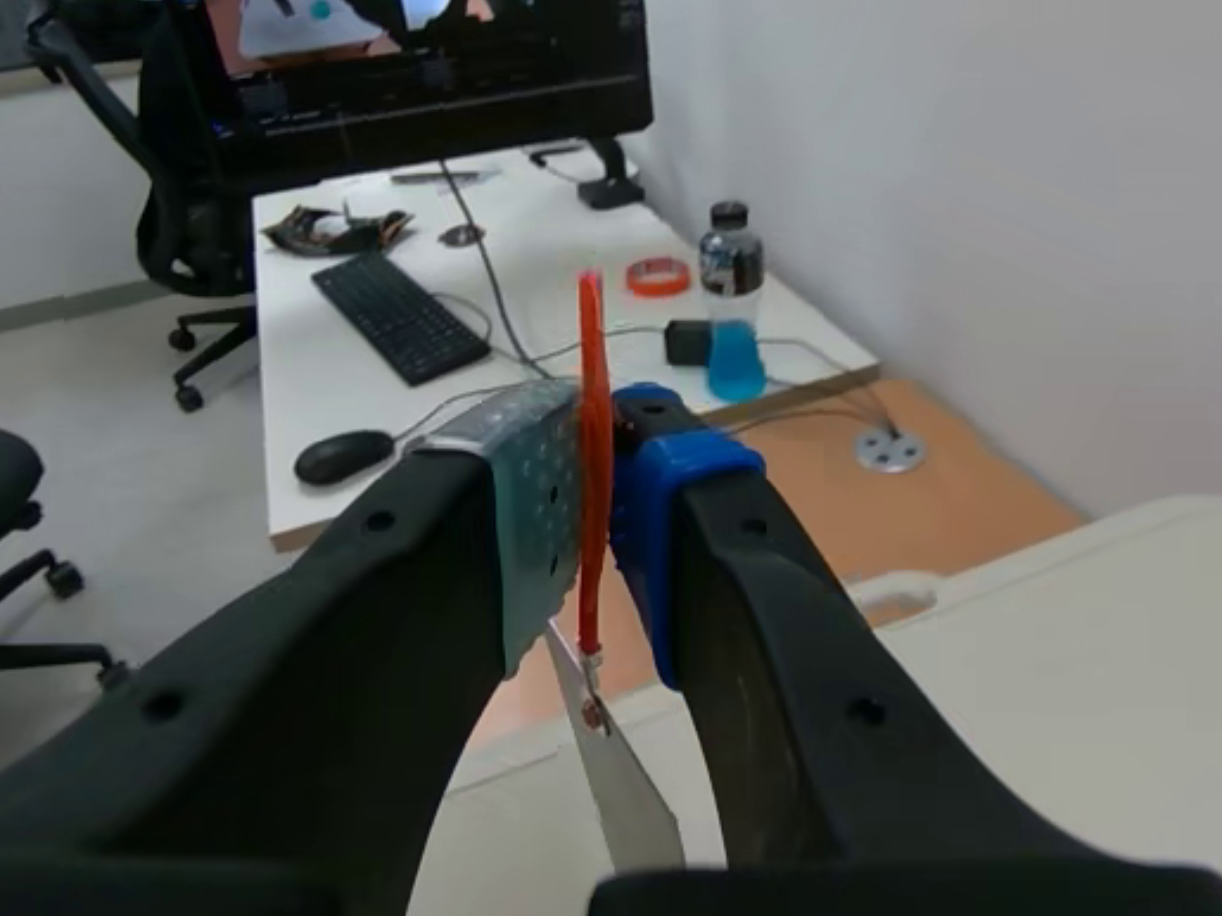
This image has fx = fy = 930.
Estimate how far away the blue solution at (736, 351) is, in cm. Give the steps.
Physical size ≈ 9.2 cm
Opposite edges: (736, 321), (736, 402)
Size in pixels = 402 − 321 = 81 px
Depth = focal length × physical size / size in pixels = 930 × 9.2 / 81 = 105.6 cm
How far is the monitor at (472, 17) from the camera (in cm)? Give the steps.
Physical size ≈ 59.9 cm
Opposite edges: (179, 43), (643, 2)
Size in pixels = √((643 − 179)² + (43 − 2)²) = 466 px
Depth = focal length × physical size / size in pixels = 930 × 59.9 / 466 = 119.5 cm
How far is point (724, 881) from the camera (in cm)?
4.4
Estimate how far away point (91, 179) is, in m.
2.75
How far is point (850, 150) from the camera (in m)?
1.06
